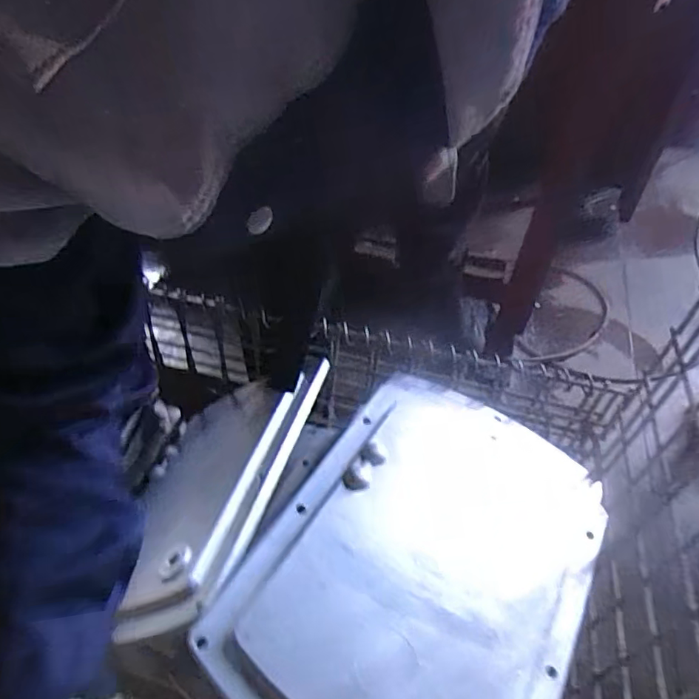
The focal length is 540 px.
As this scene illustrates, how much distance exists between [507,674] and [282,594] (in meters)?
0.186

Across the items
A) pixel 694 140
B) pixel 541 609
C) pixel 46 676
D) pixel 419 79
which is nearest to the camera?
pixel 46 676

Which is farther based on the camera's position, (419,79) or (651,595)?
(419,79)

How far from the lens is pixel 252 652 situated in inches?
14.68

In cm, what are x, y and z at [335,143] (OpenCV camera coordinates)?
(-1.7, -22.2, 62.1)

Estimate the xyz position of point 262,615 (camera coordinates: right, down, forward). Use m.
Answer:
(-0.068, 0.205, 0.393)

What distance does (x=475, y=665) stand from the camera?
0.400 m

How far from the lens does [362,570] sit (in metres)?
0.435

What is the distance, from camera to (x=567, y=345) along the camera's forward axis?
1.545 metres

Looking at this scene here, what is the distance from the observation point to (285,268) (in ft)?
2.130

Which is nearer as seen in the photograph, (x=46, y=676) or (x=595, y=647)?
(x=46, y=676)

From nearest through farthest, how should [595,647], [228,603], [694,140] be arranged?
1. [228,603]
2. [595,647]
3. [694,140]

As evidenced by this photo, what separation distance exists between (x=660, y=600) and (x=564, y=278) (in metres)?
1.466

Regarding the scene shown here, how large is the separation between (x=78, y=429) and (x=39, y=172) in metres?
0.192

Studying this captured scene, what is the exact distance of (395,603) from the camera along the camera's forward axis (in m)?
0.423

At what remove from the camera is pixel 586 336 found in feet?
5.170

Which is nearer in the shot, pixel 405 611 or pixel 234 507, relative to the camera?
pixel 405 611

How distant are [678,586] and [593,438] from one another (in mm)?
274

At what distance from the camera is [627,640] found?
44.3 cm

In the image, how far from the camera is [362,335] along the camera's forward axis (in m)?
0.661

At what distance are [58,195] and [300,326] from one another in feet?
1.579

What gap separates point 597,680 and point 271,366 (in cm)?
49.7

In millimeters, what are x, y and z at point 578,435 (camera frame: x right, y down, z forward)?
(285, 110, 679)
